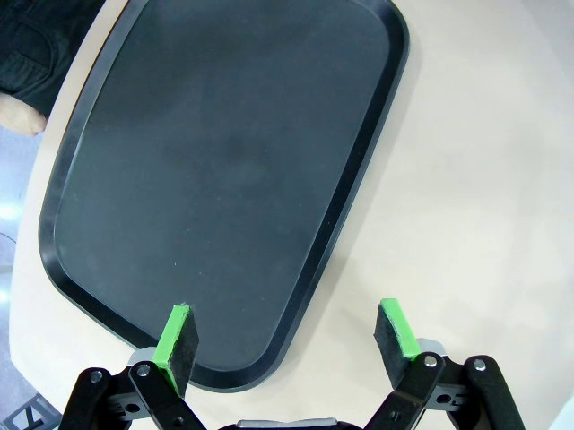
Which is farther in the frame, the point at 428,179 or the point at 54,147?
the point at 54,147

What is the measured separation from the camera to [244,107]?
0.233 m

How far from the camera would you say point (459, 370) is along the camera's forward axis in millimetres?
93

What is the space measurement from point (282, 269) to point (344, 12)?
207 millimetres

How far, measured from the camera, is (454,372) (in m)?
0.093

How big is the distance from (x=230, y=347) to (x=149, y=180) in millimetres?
147

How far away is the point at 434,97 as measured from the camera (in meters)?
0.211

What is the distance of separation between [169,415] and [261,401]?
0.185m

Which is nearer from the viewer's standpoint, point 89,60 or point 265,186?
point 265,186

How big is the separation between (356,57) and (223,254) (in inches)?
6.99

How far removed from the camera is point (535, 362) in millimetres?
193

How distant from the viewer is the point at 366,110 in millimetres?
217

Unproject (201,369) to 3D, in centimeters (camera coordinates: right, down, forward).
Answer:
(-6.8, 11.9, 23.6)

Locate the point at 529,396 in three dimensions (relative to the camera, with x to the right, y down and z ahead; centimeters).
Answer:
(21.0, 15.2, 19.3)

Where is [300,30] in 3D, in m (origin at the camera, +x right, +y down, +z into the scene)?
(0.012, -0.150, 0.226)

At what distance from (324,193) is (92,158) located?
21.1cm

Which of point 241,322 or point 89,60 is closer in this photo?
point 241,322

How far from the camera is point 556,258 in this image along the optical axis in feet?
0.630

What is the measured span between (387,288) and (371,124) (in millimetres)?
115

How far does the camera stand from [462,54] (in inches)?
8.11

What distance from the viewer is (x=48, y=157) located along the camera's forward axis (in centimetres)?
27.5
